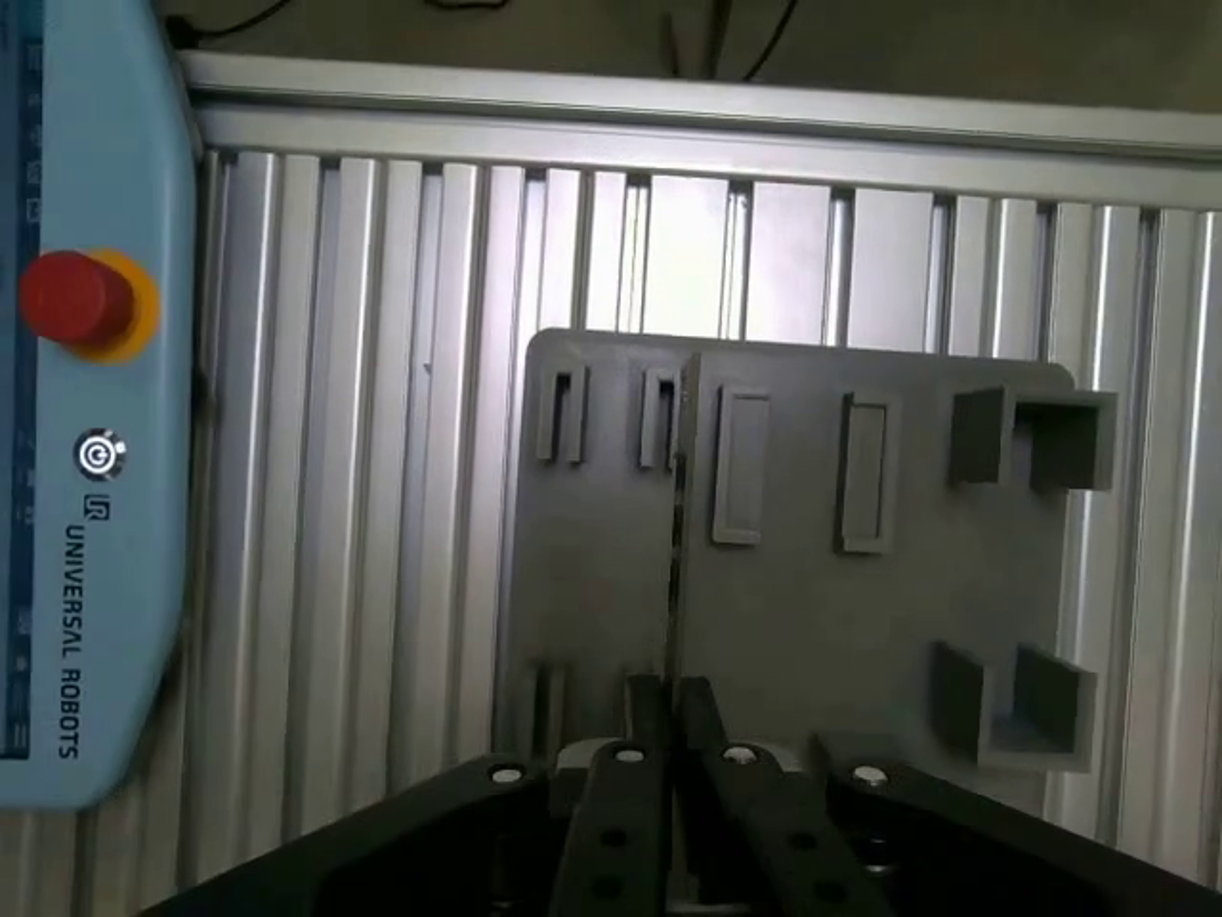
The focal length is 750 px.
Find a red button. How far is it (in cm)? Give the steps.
Location: (79, 300)
Edge pixels: (68, 342), (85, 254)
Span in pixels = √((85 - 68)² + (342 - 254)²) = 90 px
Actual span ≈ 2.8 cm
Depth = focal length × actual span / span in pixels = 750 × 2.8 / 90 = 23.3 cm
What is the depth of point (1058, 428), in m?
0.266
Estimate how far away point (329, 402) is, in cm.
29.0
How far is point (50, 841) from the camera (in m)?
0.290
